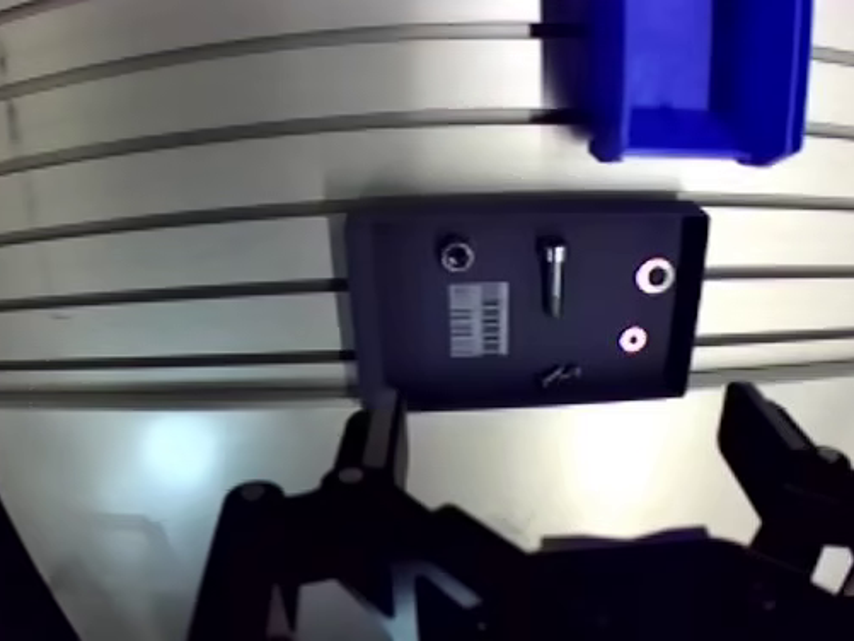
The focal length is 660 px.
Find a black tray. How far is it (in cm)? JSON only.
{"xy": [418, 319], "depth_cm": 40.5}
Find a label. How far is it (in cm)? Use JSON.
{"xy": [478, 299], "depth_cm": 39.9}
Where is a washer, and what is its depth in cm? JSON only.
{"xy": [657, 266], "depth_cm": 39.2}
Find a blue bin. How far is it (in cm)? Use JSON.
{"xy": [699, 60], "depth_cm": 34.1}
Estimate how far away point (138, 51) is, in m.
0.327
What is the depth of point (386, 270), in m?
0.389
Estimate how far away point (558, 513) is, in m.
0.476
